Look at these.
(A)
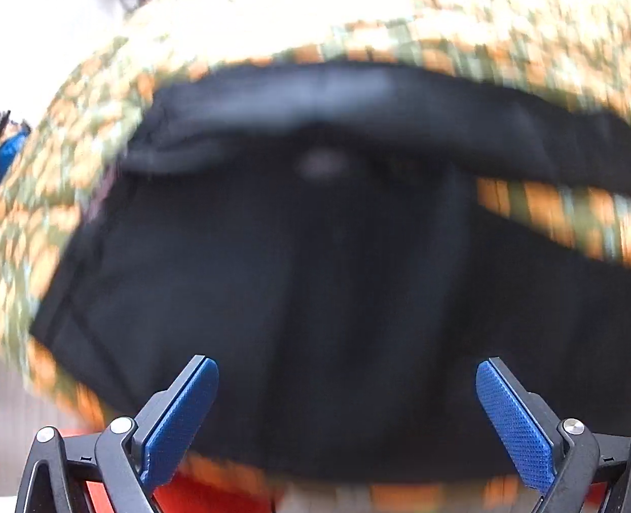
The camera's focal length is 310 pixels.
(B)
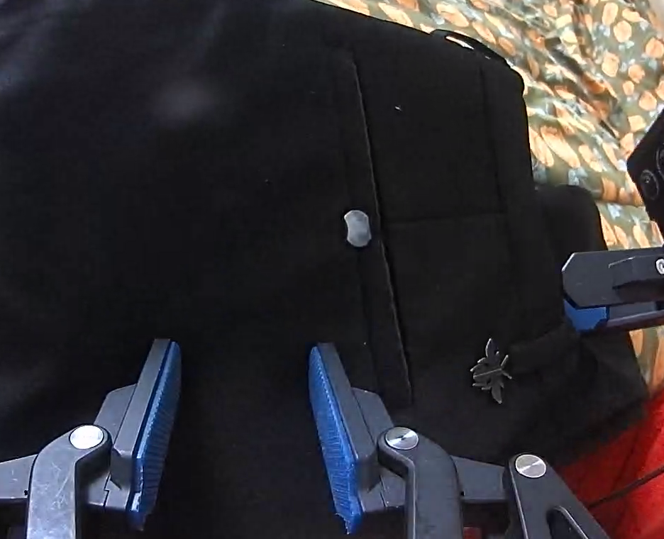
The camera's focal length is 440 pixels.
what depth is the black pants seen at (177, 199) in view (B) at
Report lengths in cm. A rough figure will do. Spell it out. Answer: twelve centimetres
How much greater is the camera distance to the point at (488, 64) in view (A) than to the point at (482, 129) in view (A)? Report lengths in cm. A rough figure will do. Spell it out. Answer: seven centimetres
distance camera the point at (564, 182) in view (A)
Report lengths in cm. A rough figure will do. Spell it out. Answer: twenty-two centimetres
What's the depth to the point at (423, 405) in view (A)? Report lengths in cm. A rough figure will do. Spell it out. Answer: sixteen centimetres
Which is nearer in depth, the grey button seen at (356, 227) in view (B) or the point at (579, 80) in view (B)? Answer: the grey button seen at (356, 227) in view (B)
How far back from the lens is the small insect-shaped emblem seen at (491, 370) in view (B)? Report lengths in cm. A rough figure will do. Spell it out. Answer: fifteen centimetres
